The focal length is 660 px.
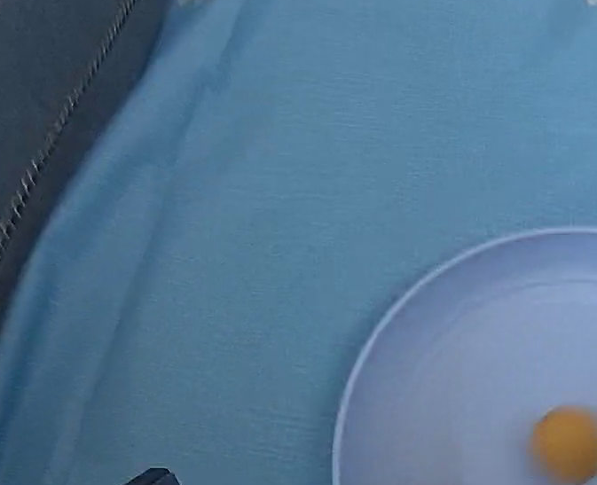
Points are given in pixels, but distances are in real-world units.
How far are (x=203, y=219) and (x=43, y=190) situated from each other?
0.259ft

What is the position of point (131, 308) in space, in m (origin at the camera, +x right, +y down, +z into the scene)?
(-0.072, 0.027, 0.277)

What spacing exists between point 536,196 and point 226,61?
17.6 cm

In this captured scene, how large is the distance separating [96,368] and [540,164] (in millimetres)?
221

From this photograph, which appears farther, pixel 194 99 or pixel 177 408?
pixel 194 99

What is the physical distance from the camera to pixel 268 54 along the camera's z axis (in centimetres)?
34.8

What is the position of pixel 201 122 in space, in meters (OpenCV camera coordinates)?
(-0.050, -0.061, 0.330)

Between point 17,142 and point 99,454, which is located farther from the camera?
point 17,142

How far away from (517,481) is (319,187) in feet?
0.509

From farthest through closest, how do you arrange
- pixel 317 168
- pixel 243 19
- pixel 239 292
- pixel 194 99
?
1. pixel 243 19
2. pixel 194 99
3. pixel 317 168
4. pixel 239 292

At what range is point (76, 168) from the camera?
1.023 feet

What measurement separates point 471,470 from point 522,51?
0.229 m

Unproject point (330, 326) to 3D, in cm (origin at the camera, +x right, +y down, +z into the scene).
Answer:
(1.3, 3.3, 26.1)

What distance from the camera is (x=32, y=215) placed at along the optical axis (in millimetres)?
287

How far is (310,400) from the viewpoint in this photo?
0.802 ft

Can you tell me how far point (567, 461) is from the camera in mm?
207

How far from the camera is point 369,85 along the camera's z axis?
331 mm

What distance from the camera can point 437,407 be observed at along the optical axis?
228 mm

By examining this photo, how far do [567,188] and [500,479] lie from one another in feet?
0.471

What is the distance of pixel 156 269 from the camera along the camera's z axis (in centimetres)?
28.7

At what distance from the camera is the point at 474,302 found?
0.245 meters

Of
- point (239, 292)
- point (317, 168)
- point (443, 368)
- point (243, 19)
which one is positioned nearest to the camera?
point (443, 368)

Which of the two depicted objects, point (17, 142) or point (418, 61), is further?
point (418, 61)
